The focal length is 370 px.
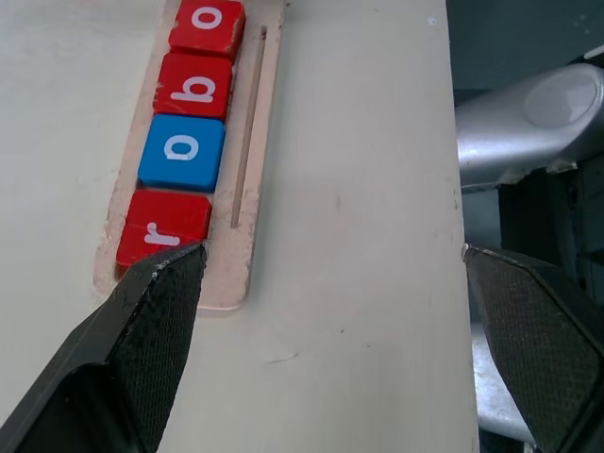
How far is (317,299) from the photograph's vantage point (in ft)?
0.477

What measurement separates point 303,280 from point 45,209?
0.110 m

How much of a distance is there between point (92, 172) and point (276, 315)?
0.100 meters

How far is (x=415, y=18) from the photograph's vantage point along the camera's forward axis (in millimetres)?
197

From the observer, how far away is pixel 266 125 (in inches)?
6.46

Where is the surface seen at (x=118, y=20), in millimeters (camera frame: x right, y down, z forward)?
(-93, -105, 187)

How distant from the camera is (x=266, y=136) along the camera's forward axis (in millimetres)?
162

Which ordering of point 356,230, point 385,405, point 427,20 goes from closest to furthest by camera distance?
1. point 385,405
2. point 356,230
3. point 427,20

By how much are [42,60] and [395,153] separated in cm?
17.3

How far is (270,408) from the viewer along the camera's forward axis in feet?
0.432

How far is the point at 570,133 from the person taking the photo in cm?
31.3

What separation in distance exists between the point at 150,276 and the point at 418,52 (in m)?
0.177

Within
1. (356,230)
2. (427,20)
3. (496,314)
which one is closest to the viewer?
(496,314)

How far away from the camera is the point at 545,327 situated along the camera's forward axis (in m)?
0.068

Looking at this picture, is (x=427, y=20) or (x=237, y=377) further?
(x=427, y=20)

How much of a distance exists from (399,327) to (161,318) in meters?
0.098

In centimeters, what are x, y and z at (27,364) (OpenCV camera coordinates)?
(-9.9, 5.0, 13.3)

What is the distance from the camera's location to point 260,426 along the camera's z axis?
0.130 metres

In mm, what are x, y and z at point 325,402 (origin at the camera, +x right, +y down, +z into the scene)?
(9, 63, 133)

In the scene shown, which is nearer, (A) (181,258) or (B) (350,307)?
(A) (181,258)

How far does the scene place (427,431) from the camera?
13.2 cm

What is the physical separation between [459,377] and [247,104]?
0.142 meters

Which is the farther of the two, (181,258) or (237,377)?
(237,377)
